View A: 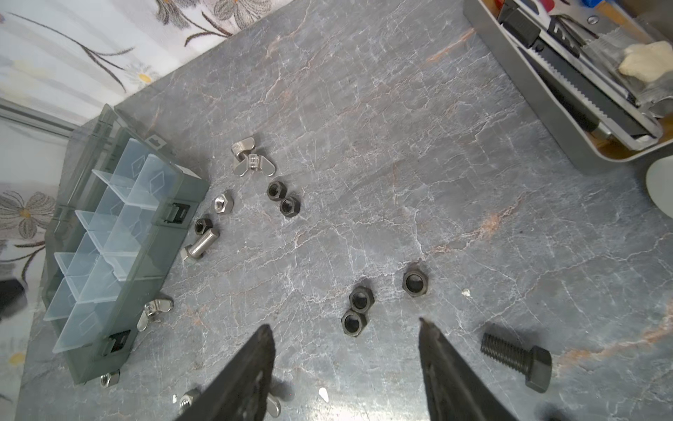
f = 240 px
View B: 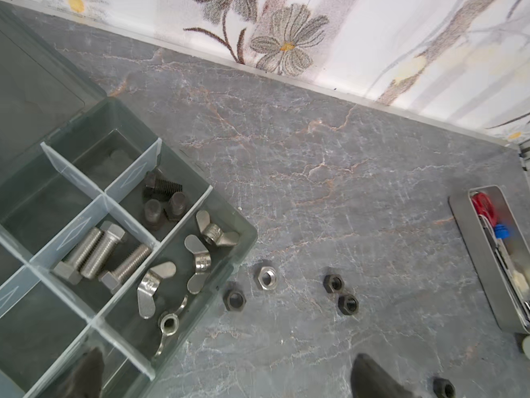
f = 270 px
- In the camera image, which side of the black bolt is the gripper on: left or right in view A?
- Left
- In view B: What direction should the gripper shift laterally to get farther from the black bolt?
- Right
